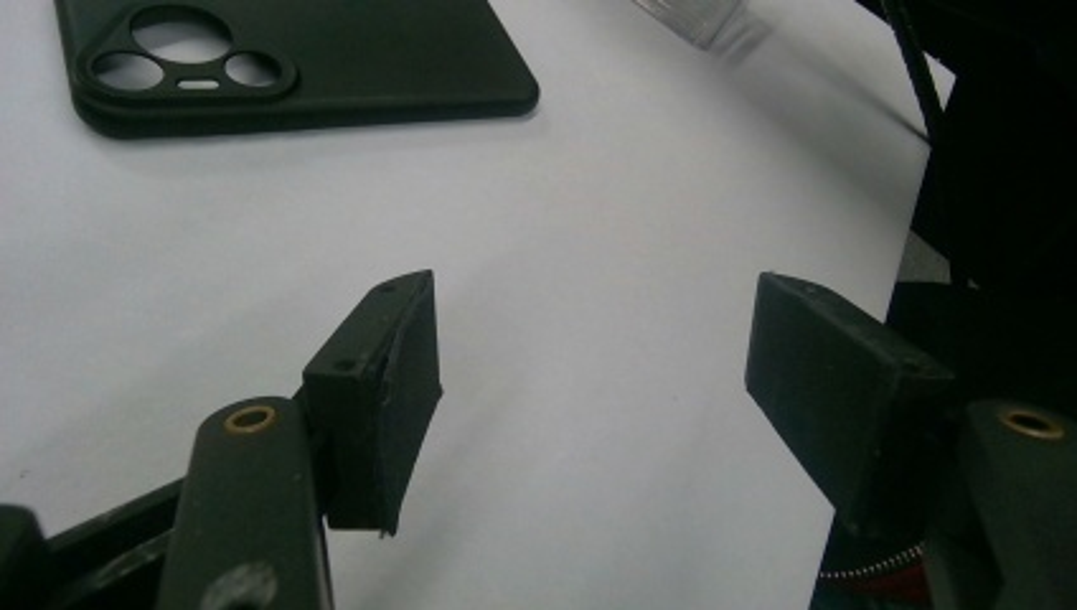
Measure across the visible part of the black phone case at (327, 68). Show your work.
Actual span: about 16.1 cm
Edge pixels: (67, 68), (527, 68)
Apparent span = 527 - 67 = 460 px
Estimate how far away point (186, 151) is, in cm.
17.7
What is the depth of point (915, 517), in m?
0.07
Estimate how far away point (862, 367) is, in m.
0.08
